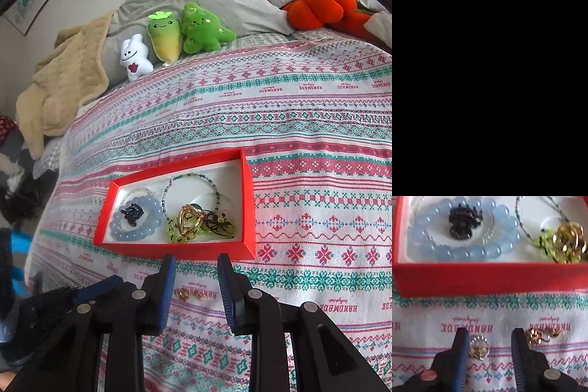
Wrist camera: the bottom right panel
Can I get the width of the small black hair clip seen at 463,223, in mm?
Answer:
23
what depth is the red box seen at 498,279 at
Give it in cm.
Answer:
14.0
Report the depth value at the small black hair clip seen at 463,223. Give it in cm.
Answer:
13.9
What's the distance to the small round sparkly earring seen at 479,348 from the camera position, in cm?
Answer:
15.4
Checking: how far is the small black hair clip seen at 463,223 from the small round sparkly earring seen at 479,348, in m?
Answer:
0.091
